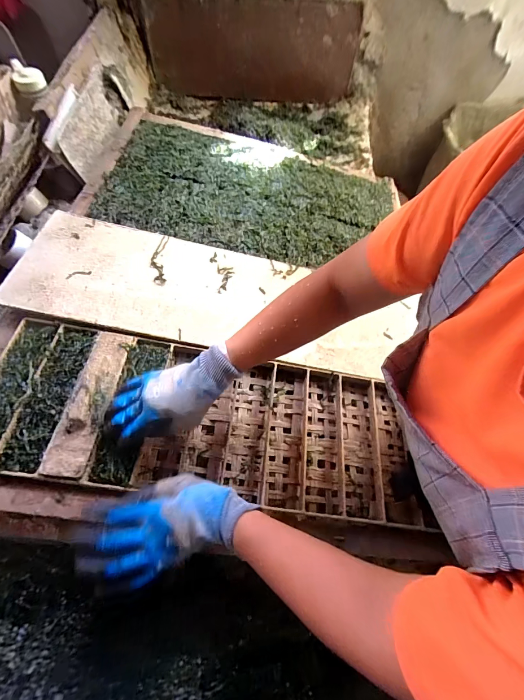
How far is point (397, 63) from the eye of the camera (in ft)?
4.037

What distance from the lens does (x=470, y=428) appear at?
22.9cm

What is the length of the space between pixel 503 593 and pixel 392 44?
167.5cm

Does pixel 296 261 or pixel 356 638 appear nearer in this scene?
pixel 356 638

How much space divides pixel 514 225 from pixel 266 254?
53.1 centimetres

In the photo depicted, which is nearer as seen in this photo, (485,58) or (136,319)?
(136,319)

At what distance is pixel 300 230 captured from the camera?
744mm

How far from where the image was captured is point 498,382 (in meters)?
0.210

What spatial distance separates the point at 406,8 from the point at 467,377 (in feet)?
5.050

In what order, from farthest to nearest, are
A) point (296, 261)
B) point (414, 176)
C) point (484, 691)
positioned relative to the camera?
point (414, 176) → point (296, 261) → point (484, 691)

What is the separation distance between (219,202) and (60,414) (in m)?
0.559

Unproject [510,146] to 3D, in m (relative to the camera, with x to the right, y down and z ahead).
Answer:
(0.153, -0.125, 0.193)

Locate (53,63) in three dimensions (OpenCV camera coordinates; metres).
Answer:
(-0.846, -1.162, 1.275)

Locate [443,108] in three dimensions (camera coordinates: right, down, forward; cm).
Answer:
(75.8, -100.8, 131.2)

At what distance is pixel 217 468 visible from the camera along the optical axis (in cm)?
47.0

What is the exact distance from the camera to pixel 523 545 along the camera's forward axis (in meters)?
0.168

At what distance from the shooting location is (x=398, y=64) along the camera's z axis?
1.233 m

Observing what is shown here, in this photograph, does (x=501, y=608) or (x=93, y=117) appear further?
(x=93, y=117)

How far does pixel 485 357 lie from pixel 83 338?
531 mm

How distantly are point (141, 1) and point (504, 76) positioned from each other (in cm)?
137.1

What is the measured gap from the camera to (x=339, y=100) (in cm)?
133.1

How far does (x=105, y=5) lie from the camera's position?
1063mm

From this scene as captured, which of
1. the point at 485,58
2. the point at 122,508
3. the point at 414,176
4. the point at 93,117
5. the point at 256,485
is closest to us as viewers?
the point at 122,508
